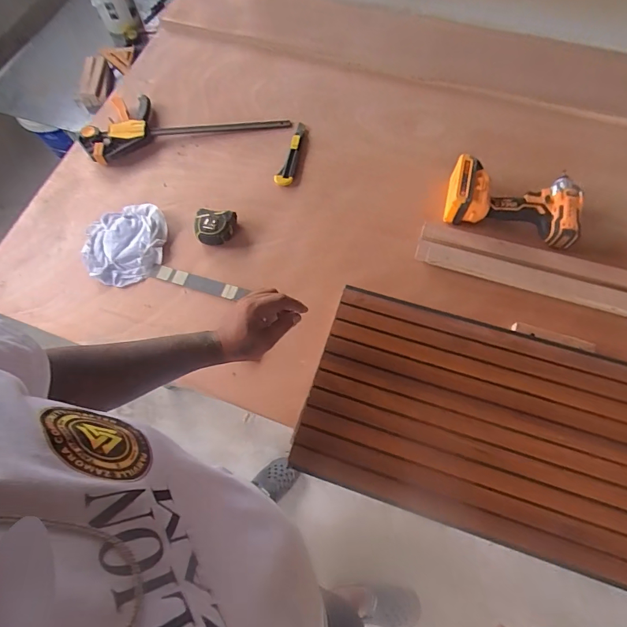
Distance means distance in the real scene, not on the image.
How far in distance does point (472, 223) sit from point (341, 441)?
0.47 metres

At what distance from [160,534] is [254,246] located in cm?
61.0

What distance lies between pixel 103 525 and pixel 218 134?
89.0 cm

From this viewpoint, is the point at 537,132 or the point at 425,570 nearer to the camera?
the point at 537,132

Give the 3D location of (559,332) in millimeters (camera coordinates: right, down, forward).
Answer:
(418, 33, 688)

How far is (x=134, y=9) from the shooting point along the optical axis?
2.21 meters

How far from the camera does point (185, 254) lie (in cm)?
81.1

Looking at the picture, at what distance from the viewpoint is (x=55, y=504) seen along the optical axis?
0.21 meters

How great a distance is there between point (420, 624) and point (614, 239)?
1.25 m

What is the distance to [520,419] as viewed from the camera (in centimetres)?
60.0

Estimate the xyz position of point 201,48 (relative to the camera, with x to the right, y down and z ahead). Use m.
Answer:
(-0.293, -0.691, 1.058)

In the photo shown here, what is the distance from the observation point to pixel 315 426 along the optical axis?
61.9 centimetres

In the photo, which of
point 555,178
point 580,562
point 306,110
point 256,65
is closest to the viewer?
point 580,562

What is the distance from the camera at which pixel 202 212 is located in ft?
2.63

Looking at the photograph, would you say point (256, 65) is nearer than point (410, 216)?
No

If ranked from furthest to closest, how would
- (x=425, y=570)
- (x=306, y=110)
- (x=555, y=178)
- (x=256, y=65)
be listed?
1. (x=425, y=570)
2. (x=256, y=65)
3. (x=306, y=110)
4. (x=555, y=178)

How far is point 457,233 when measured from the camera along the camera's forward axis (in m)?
0.76

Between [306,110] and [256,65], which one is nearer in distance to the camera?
[306,110]

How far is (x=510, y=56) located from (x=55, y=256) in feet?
4.07

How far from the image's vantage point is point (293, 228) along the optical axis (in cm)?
81.3

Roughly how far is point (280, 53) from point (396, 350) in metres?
0.83

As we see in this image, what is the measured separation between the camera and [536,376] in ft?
2.03

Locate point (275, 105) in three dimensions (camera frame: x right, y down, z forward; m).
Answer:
(-0.086, -0.476, 0.926)
